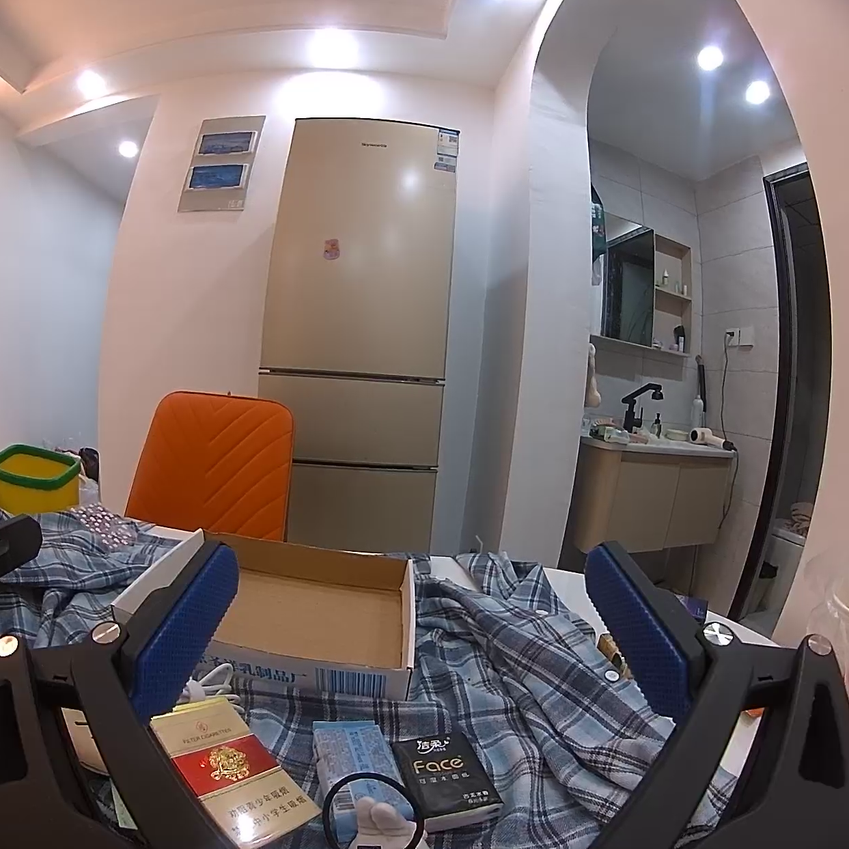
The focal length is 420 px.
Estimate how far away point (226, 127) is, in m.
1.435
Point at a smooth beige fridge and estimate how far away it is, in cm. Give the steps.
Location: (353, 344)
Edge pixels: (264, 327), (445, 340)
Apparent size = sqrt((445 - 264)^2 + (340 - 327)^2) = 181 px
Physical size: about 50.9 cm
Distance from the camera = focal length * physical size / apparent size = 420 * 50.9 / 181 = 118.1 cm
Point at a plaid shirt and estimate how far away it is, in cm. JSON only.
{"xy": [562, 739], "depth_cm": 20.4}
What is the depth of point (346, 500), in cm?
116.2
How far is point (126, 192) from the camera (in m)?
2.536
